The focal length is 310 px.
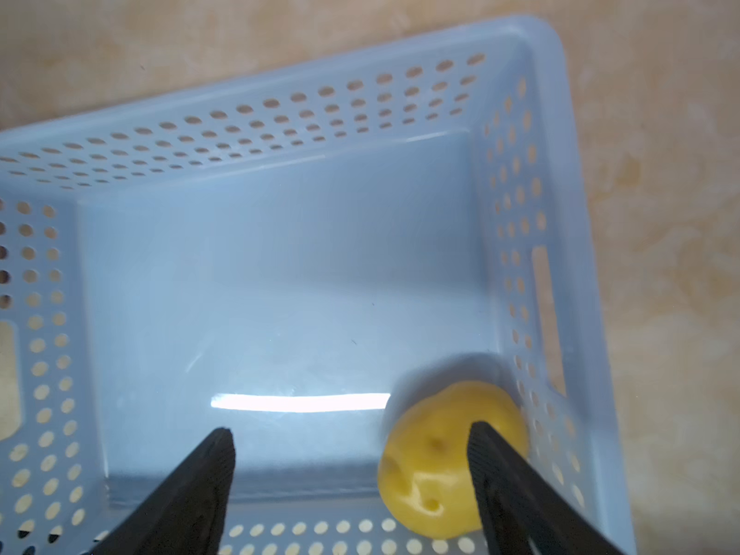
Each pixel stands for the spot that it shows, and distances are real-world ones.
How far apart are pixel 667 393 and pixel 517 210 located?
0.150 meters

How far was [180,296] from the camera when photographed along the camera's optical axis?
0.230 m

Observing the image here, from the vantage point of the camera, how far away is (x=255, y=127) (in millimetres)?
175

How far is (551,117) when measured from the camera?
137 mm

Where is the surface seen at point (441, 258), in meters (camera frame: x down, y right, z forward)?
(-0.012, 0.047, 0.213)

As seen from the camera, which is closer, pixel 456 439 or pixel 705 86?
pixel 456 439

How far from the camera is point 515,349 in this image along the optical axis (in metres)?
0.192

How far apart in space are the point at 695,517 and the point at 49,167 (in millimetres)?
445

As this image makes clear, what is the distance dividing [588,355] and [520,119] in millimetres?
105

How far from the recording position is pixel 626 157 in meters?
0.206

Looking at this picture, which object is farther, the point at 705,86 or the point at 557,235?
the point at 705,86

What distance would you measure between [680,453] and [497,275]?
0.147 m

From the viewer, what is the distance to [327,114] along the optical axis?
0.569ft

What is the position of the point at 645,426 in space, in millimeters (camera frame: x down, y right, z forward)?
(86, 170, 207)

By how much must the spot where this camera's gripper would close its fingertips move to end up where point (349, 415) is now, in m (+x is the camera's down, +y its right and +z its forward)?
(0.043, -0.010, 0.126)

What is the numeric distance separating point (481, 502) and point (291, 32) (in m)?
0.278

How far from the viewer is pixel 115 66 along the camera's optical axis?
232 mm

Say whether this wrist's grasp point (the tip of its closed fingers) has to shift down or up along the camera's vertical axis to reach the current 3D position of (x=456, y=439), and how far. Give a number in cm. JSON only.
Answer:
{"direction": "down", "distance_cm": 3.3}

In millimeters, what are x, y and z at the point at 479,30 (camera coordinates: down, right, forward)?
(-102, 48, 137)

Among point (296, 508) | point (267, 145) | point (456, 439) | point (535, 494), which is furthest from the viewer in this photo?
point (296, 508)

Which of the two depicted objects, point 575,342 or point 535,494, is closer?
point 535,494

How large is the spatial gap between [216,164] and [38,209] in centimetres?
12.6

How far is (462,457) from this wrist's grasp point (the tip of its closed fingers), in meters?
0.099

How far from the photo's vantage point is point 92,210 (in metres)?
0.230

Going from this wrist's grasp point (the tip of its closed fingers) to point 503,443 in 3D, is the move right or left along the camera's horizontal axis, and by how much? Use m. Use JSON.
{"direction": "right", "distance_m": 0.040}

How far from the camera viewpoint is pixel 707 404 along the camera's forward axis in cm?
20.5

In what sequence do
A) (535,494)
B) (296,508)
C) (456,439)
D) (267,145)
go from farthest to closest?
(296,508) > (267,145) > (456,439) > (535,494)
